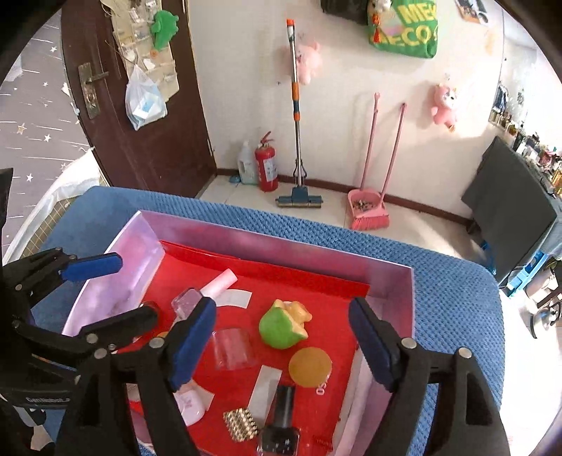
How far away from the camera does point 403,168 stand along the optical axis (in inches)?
43.25

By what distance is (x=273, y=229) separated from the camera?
291mm

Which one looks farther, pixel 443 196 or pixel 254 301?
pixel 443 196

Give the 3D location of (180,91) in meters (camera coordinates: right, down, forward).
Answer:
(-0.575, -0.868, 0.899)

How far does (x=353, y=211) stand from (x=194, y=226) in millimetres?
1141

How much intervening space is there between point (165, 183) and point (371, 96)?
3.981 feet

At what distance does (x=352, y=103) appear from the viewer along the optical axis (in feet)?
2.991

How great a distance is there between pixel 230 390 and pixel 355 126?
1244mm

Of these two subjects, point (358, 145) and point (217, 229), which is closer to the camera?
point (217, 229)

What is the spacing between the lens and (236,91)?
1018mm

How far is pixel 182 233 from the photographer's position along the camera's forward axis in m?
0.234

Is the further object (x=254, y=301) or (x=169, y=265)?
(x=169, y=265)

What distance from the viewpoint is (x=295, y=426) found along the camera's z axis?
5.73 inches

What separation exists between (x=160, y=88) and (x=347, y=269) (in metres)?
1.164

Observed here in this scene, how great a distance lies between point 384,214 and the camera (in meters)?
1.165

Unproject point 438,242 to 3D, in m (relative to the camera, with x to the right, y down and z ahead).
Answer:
(1.011, -0.009, 1.122)

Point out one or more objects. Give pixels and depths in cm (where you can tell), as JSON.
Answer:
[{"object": "dark bottle", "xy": [281, 426], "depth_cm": 13.3}, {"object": "green toy", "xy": [283, 328], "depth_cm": 18.3}, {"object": "box wall", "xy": [281, 246], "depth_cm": 19.9}, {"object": "clear cap", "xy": [234, 349]}]

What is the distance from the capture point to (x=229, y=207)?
324 millimetres
